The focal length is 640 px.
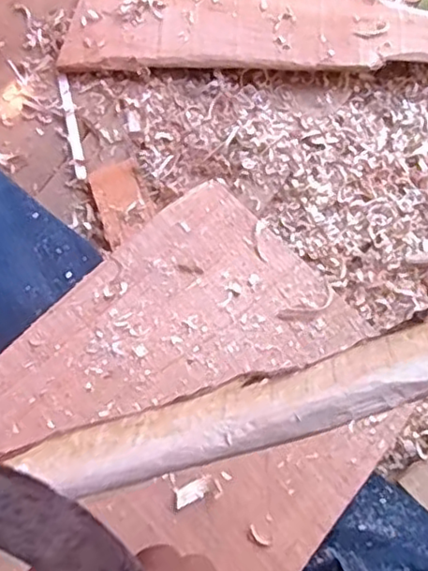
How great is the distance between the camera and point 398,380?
169 mm

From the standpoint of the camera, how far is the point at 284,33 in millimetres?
564

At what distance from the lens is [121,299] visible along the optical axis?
15.17 inches

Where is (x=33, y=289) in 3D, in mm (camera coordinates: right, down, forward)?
(-109, 1, 395)

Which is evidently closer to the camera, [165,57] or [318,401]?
[318,401]

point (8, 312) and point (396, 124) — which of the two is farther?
point (396, 124)

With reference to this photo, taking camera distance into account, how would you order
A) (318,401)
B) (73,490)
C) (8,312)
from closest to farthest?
1. (318,401)
2. (73,490)
3. (8,312)

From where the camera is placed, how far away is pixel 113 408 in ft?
1.221

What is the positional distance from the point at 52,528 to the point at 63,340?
184mm

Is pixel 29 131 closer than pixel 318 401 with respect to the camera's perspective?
No

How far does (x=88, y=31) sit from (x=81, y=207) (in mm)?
169

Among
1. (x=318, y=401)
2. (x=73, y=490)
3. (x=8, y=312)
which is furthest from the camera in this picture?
(x=8, y=312)

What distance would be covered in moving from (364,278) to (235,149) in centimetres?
16.4

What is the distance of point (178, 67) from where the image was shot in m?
0.587

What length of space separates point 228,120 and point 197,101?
0.035m

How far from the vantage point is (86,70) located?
1.957 ft

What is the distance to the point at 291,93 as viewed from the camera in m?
0.590

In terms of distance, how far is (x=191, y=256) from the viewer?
399 mm

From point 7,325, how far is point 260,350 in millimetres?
150

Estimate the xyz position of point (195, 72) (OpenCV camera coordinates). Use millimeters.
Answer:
(-18, -203, 592)

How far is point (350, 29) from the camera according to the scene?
556mm

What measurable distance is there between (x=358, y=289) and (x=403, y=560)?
0.243m

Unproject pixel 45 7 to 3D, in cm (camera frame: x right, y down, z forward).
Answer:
(-16.8, -27.5, 61.1)
